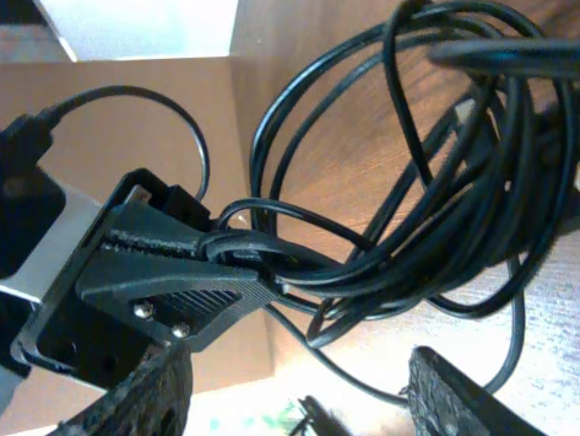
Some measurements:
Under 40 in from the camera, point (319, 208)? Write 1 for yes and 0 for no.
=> 1
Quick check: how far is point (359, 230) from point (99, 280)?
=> 9.6 in
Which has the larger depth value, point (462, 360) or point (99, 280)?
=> point (462, 360)
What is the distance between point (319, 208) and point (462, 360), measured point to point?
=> 10.0 in
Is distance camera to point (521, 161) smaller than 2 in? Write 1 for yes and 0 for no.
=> 0
